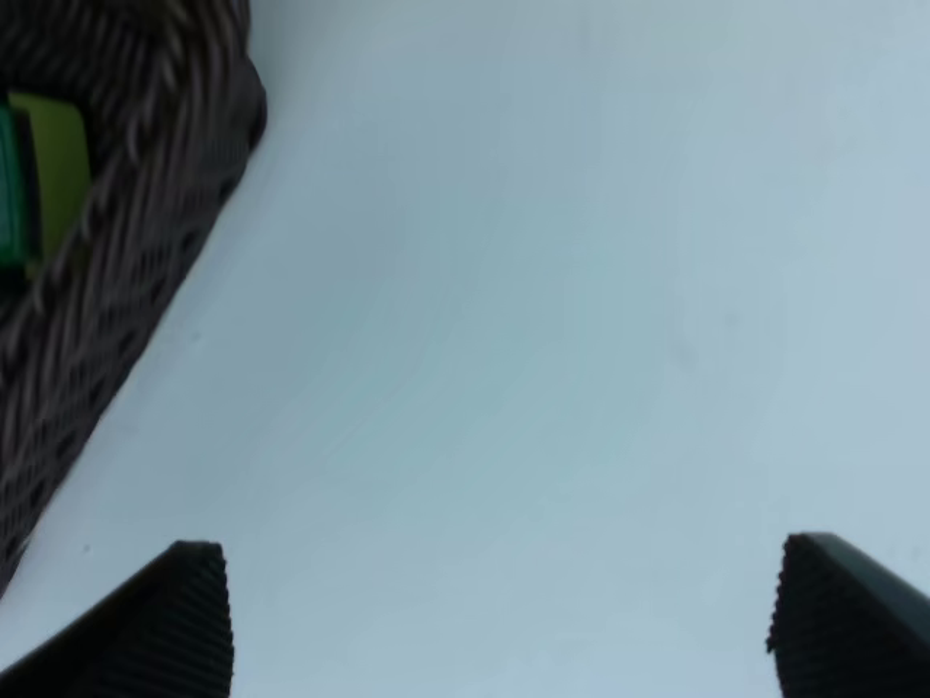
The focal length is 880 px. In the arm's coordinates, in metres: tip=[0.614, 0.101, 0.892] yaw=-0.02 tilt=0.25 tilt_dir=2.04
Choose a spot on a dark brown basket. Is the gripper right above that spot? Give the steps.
Dark brown basket: pixel (82, 44)
Where the gripper would land: (540, 353)
Error right in the image ≈ -0.138 m
Error up in the image ≈ 0.096 m
Image right, in the arm's axes = (cos(yaw), sin(yaw)) = (cos(-0.02), sin(-0.02)) = (1.000, -0.020)
Image up, in the arm's axes = (-sin(yaw), cos(yaw)) = (0.020, 1.000)
Move = error right * image right + error up * image up = -0.138 * (1.000, -0.020) + 0.096 * (0.020, 1.000) = (-0.136, 0.099) m
Target = tip + move = (0.614, 0.101) + (-0.136, 0.099) = (0.478, 0.200) m
Distance to move = sqrt((-0.136)^2 + 0.099^2) = 0.168 m
Lined up (within 0.02 m)? 0.168 >= 0.02, so no
